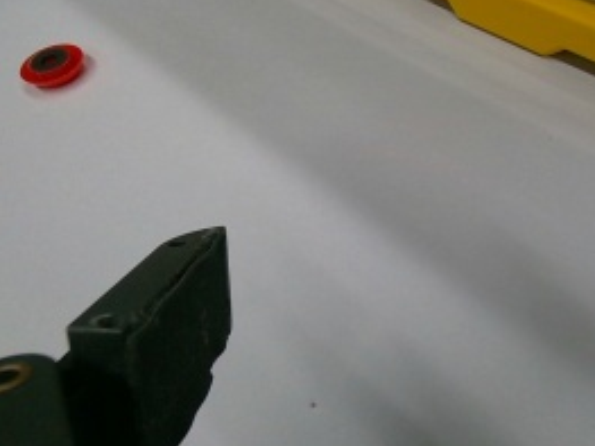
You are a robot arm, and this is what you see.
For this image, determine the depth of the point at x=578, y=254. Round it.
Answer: 6 inches
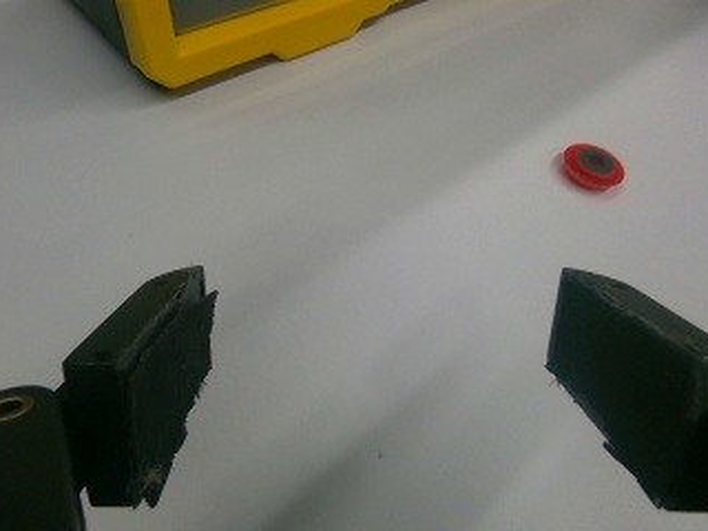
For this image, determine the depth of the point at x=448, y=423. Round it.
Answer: 6 inches
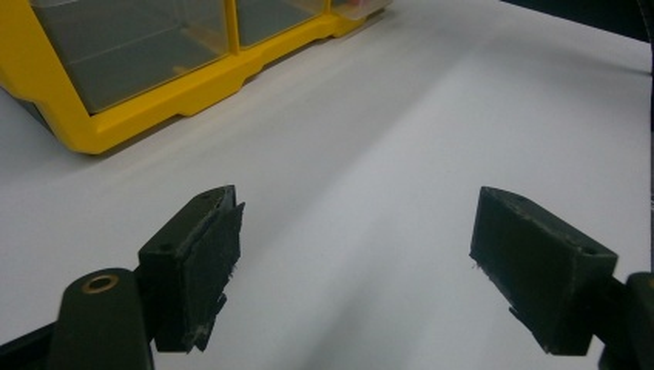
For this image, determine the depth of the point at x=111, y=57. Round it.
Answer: 8 inches
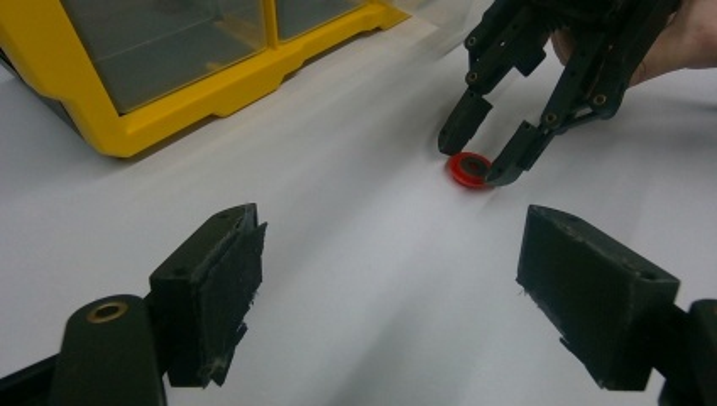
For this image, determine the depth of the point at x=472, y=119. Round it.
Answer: 9 inches
